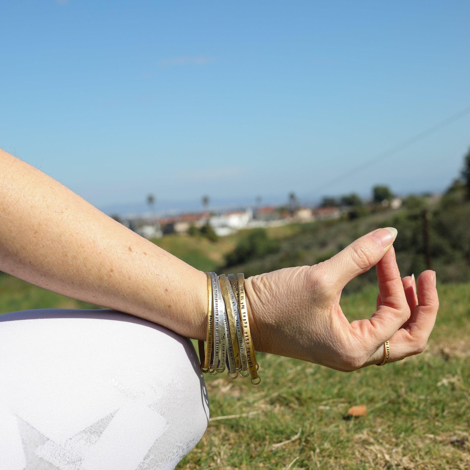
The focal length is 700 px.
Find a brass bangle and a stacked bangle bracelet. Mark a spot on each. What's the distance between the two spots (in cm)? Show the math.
Brass bangle: pixel (247, 331), depth: about 45.0 cm
Stacked bangle bracelet: pixel (228, 330), depth: about 45.0 cm
Offset in the image plane: about 1.2 cm
Depth offset = 45.0 - 45.0 = 0.0 cm
Distance = sqrt(offset in the image plane^2 + depth offset^2) = sqrt(1.2^2 + 0.0^2) = 1.2 cm
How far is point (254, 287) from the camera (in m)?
0.459
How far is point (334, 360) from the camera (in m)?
0.454
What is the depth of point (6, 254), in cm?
41.8
